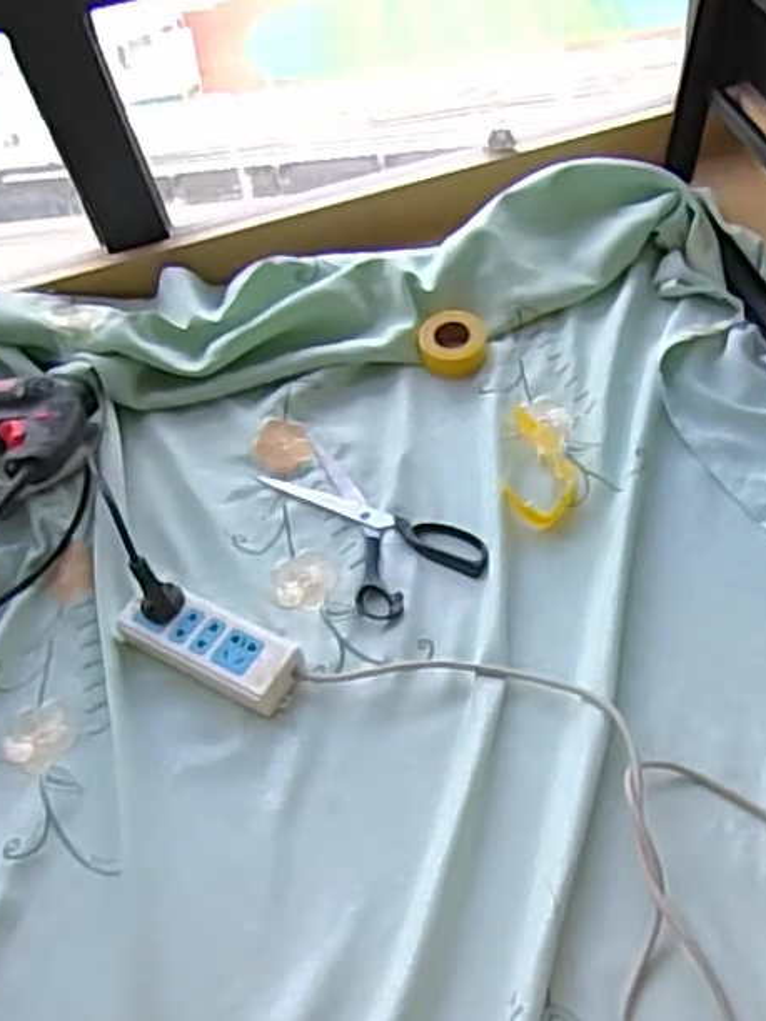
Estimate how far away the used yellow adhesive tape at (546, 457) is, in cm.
89.1
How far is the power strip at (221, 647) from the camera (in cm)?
79.9
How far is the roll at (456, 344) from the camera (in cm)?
99.3
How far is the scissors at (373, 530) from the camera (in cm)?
88.4
